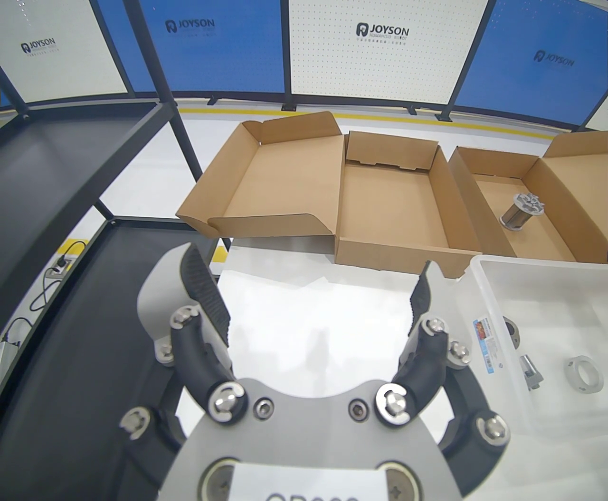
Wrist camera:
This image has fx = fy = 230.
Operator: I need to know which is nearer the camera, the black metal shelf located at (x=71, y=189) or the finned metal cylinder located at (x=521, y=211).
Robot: black metal shelf
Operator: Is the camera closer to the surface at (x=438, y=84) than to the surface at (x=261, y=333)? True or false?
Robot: False
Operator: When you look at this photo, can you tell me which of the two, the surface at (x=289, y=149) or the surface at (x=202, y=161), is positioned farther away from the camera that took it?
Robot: surface at (x=202, y=161)
